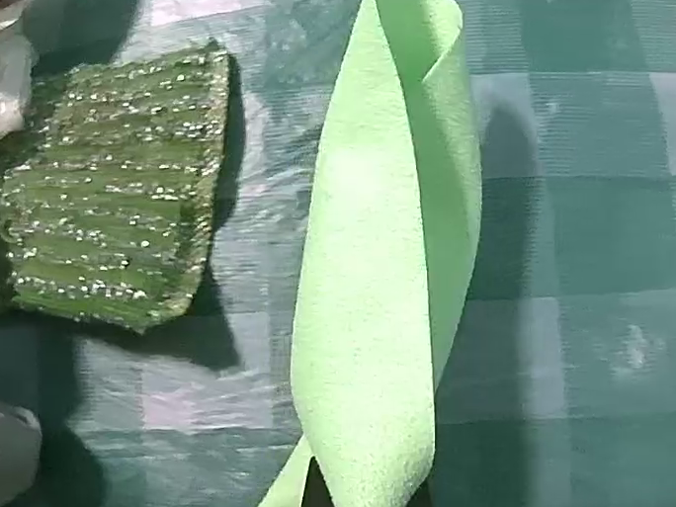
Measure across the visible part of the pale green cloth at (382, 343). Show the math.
Physical span ≈ 2.8 cm
Endpoints: (293, 322), (446, 358)
Span in pixels = √((446 - 293)² + (358 - 322)²) = 157 px
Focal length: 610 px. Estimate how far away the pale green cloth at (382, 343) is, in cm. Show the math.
Distance from the camera = focal length × physical span / span in pixels = 610 × 2.8 / 157 = 10.9 cm
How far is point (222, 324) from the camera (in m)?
0.153
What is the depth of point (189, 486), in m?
0.151
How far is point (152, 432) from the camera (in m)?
0.154
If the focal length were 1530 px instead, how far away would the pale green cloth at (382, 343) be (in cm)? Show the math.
Distance from the camera = focal length × physical span / span in pixels = 1530 × 2.8 / 157 = 27.3 cm
